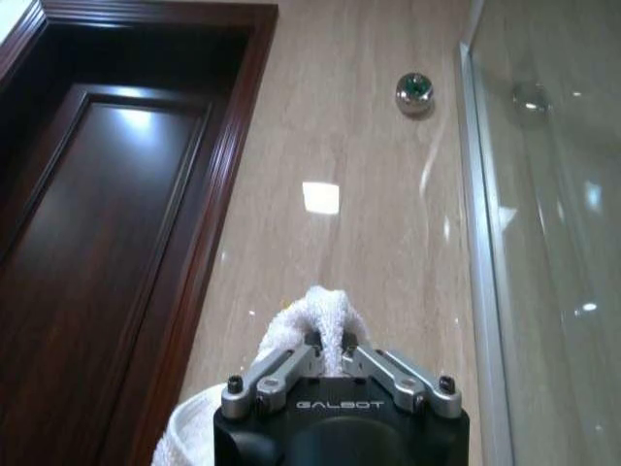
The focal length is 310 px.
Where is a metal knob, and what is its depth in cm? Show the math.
Position in the image: (414, 87)
Edges: (396, 94), (433, 94)
Apparent size = 433 − 396 = 37 px
Actual size ≈ 8.8 cm
Distance = focal length × actual size / apparent size = 310 × 8.8 / 37 = 73.7 cm
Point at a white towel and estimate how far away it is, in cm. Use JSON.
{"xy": [324, 311], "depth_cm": 20.7}
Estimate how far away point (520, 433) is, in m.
0.449
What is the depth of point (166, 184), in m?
0.852
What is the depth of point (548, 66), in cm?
62.4
